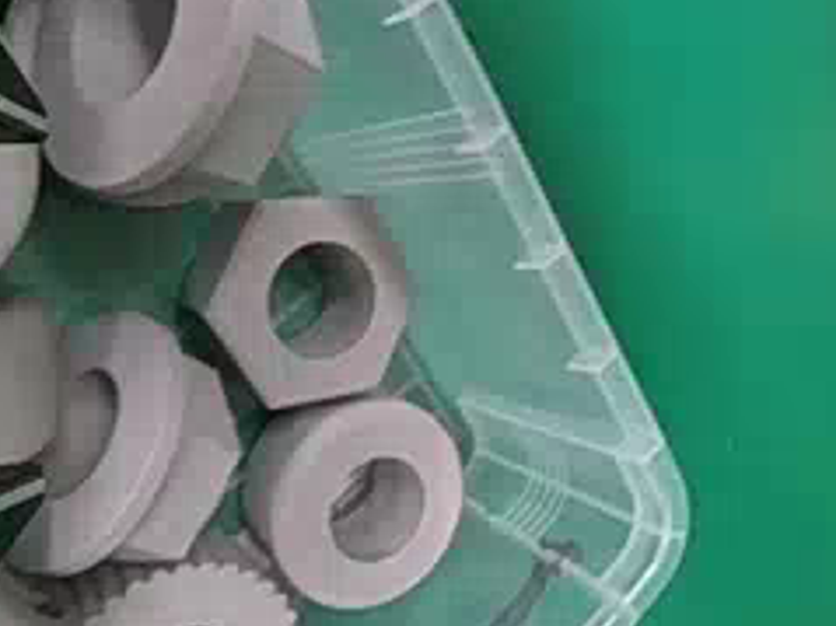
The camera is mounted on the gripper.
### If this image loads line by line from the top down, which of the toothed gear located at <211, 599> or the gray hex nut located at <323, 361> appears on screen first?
The gray hex nut

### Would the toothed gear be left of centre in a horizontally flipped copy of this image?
No

